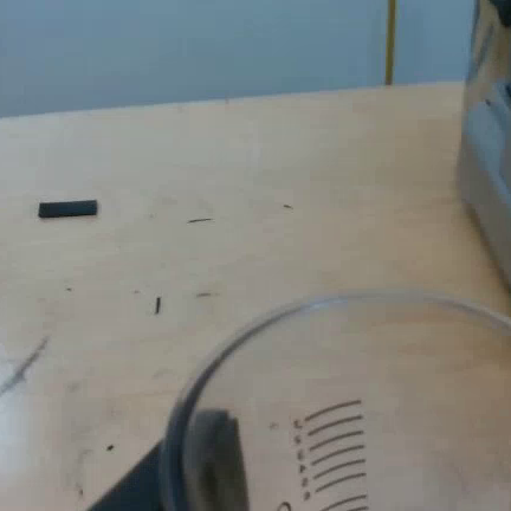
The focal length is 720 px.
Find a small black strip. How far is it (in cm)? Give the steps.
Location: (69, 209)
Edge pixels: (38, 211), (98, 207)
Size in the image = sqrt((98 - 38)^2 + (211 - 207)^2) = 60 px
Real size ≈ 3.2 cm
Depth = focal length * real size / size in the image = 720 * 3.2 / 60 = 38.4 cm
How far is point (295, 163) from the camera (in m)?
0.439
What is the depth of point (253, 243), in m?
0.382
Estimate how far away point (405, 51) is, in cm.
93.1
